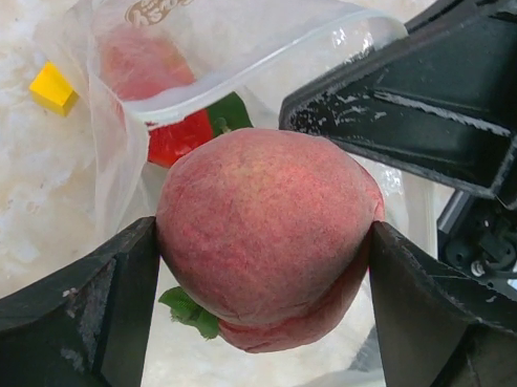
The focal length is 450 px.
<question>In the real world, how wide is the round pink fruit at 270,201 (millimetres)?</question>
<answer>64 mm</answer>
